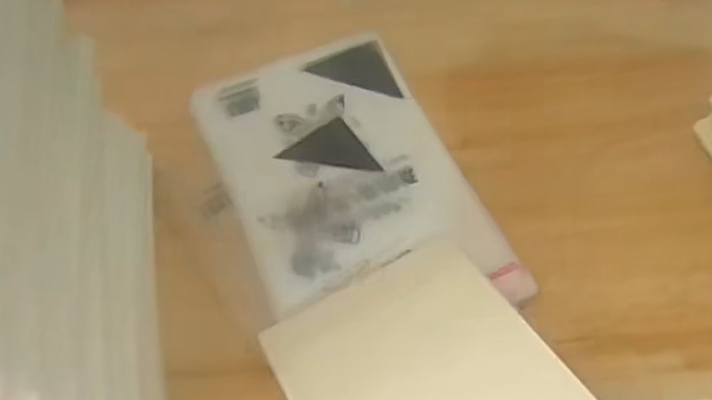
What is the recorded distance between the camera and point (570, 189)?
2.002ft

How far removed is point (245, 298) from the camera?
1.835ft

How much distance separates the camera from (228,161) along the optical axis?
2.043 feet

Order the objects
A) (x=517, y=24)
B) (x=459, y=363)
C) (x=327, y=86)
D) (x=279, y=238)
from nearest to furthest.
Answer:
(x=459, y=363)
(x=279, y=238)
(x=327, y=86)
(x=517, y=24)

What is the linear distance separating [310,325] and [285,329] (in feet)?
0.067

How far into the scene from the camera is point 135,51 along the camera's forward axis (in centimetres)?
71.4

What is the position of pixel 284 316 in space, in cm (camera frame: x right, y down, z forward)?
(-6.0, 9.7, 55.2)

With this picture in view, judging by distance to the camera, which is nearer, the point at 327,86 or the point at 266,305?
the point at 266,305

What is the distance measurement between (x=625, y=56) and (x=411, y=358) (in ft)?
1.248

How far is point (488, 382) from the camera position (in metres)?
0.499

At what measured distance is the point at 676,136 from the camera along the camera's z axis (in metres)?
0.613

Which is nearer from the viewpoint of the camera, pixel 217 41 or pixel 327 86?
pixel 327 86

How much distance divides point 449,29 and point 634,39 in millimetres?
193

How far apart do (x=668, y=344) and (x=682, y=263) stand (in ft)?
0.243

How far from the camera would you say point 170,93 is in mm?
706

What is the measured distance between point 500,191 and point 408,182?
8.6cm

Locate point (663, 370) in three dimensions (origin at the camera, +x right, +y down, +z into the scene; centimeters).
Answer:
(25.0, 13.9, 53.7)

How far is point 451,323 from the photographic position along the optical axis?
0.536m

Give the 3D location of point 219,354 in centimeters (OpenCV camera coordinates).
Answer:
(-11.0, 12.5, 53.7)

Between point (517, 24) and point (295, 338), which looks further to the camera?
point (517, 24)

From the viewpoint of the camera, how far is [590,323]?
1.814 ft

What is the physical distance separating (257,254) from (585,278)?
285mm

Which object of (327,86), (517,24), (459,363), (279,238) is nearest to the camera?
(459,363)
